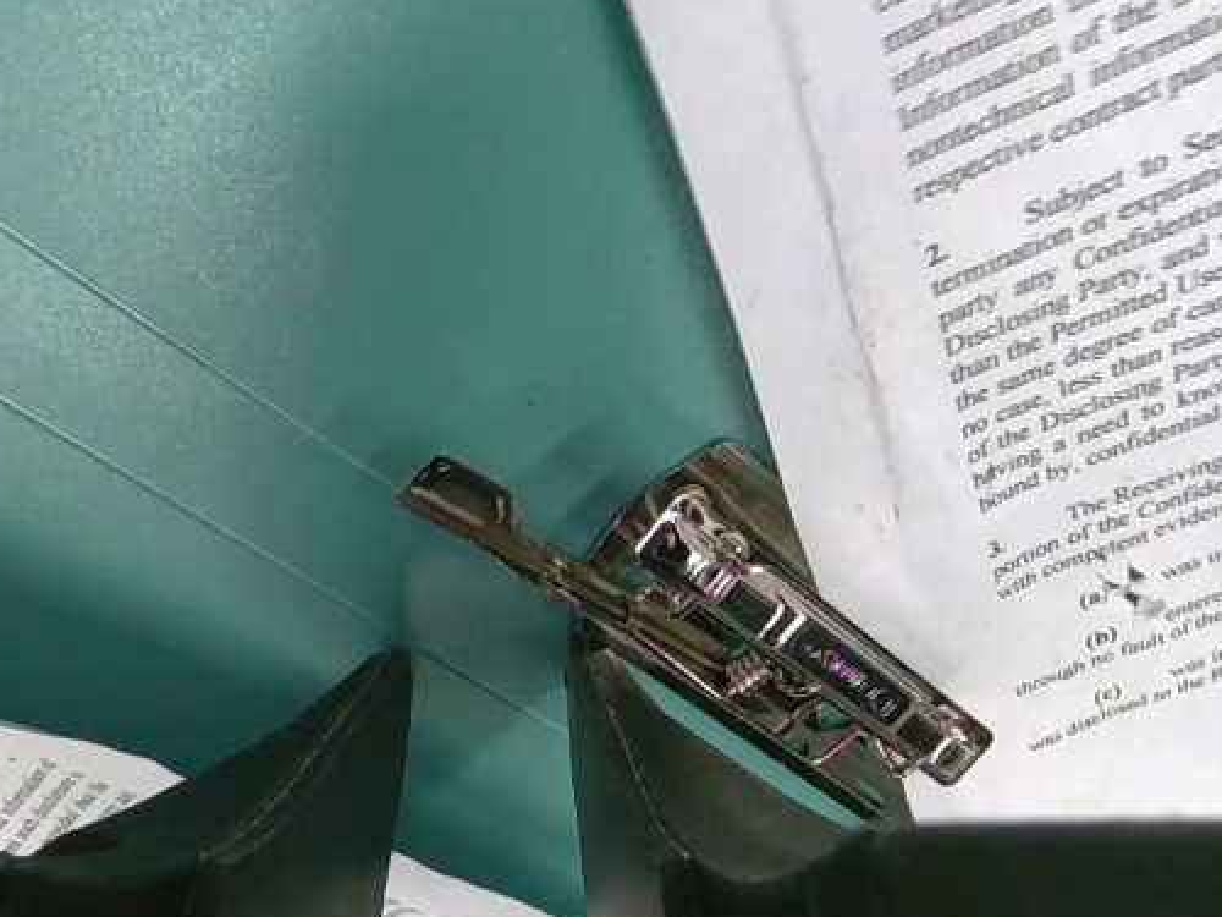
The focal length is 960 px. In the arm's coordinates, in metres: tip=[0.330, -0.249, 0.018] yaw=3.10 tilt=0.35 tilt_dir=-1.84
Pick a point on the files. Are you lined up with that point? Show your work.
Files: pixel (1096, 304)
Where the gripper would land: (473, 650)
Gap right in the image ~ 0.082 m
Gap up in the image ~ 0.054 m
Image right, in the arm's axes = (cos(yaw), sin(yaw)) = (cos(3.10), sin(3.10)) = (-0.999, 0.042)
Image up, in the arm's axes = (-sin(yaw), cos(yaw)) = (-0.042, -0.999)
Move = gap right * image right + gap up * image up = 0.082 * (-0.999, 0.042) + 0.054 * (-0.042, -0.999) = (-0.084, -0.051) m
New position = tip + move = (0.330, -0.249) + (-0.084, -0.051) = (0.246, -0.300) m
Distance to move = sqrt((-0.084)**2 + (-0.051)**2) = 0.098 m
Lined up (within 0.02 m)? 0.098 >= 0.02, so no
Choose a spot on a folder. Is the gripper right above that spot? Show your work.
Folder: pixel (216, 304)
Where the gripper would land: (473, 650)
Gap right in the image ~ -0.029 m
Gap up in the image ~ 0.057 m
Image right, in the arm's axes = (cos(yaw), sin(yaw)) = (cos(3.10), sin(3.10)) = (-0.999, 0.042)
Image up, in the arm's axes = (-sin(yaw), cos(yaw)) = (-0.042, -0.999)
Move = gap right * image right + gap up * image up = -0.029 * (-0.999, 0.042) + 0.057 * (-0.042, -0.999) = (0.027, -0.058) m
New position = tip + move = (0.330, -0.249) + (0.027, -0.058) = (0.357, -0.307) m
Distance to move = sqrt(0.027**2 + (-0.058)**2) = 0.064 m
Lined up (within 0.02 m)? 0.064 >= 0.02, so no
